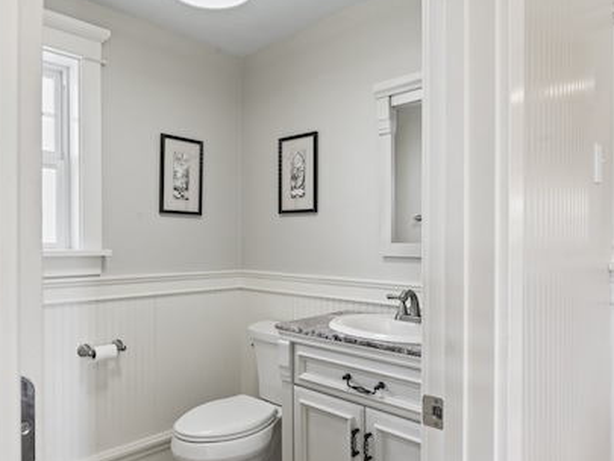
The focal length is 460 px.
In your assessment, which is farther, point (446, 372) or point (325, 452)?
point (325, 452)

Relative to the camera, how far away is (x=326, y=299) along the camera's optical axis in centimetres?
247

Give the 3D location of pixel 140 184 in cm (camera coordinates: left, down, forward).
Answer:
(88, -24, 238)

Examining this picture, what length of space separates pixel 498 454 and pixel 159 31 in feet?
8.22

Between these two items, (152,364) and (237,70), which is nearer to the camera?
(152,364)

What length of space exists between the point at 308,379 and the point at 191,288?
3.58ft

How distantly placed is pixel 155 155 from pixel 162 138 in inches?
4.1

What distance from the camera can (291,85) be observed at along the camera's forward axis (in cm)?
269

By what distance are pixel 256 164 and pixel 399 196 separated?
0.98m

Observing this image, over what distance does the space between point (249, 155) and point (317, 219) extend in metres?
0.67

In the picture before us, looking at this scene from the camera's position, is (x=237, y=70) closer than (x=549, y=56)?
No

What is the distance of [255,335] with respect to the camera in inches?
93.9

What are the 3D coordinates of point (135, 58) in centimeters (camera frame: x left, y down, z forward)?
(90, -90, 239)

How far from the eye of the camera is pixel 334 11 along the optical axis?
96.6 inches

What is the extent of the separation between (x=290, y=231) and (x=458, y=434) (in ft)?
6.25

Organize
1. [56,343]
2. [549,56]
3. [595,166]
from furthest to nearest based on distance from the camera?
[56,343]
[595,166]
[549,56]

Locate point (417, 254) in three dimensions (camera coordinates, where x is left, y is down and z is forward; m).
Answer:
(-0.50, 0.11, 2.15)

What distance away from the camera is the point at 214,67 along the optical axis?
9.16 feet

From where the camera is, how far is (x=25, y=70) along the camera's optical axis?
0.34 m

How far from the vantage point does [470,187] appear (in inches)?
33.1

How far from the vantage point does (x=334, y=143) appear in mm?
2489

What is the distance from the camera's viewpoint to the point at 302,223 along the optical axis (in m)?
2.62

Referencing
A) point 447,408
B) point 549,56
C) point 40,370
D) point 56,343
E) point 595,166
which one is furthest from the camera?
point 56,343
